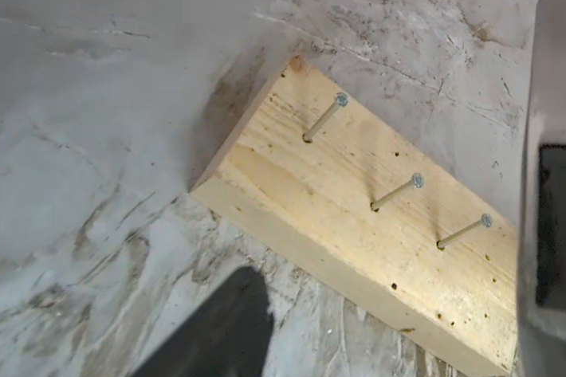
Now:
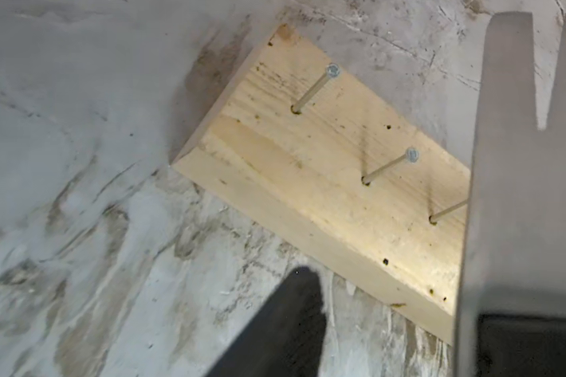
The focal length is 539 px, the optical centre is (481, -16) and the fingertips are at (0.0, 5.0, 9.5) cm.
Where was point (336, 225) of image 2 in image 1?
[346, 250]
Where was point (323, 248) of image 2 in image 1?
[333, 273]
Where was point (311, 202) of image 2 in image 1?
[322, 227]
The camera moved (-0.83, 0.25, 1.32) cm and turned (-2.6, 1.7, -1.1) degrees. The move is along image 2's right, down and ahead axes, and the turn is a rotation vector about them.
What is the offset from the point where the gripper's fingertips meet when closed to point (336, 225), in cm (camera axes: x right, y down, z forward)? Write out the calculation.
Match in image 1: (346, 250)
Lens distortion: small
With the camera's turn undone = (346, 250) rotated by (2.6, -1.7, 1.1) degrees = (327, 219)
Shift in x = 327 - 336 = -9 px, too small to triangulate
Depth ≈ 26.9 cm
Right of the camera ≈ -7.2 cm
Down from the camera ≈ 11.2 cm
From the fingertips = (right, down, depth) - fingertips = (-7.2, 11.2, 26.9) - (0.0, 5.0, 9.5) = (-7.2, 6.2, 17.4) cm
Between the fingers? no
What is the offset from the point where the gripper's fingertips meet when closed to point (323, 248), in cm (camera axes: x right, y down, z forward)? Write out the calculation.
Match in image 1: (333, 273)
Lens distortion: small
With the camera's turn undone = (333, 273) rotated by (2.6, -1.7, 1.1) degrees = (314, 242)
Shift in x = 314 - 323 = -9 px, too small to triangulate
Depth ≈ 27.9 cm
Right of the camera ≈ -8.2 cm
Down from the camera ≈ 12.7 cm
From the fingertips = (right, down, depth) - fingertips = (-8.2, 12.7, 27.9) - (0.0, 5.0, 9.5) = (-8.2, 7.7, 18.4) cm
Between the fingers? no
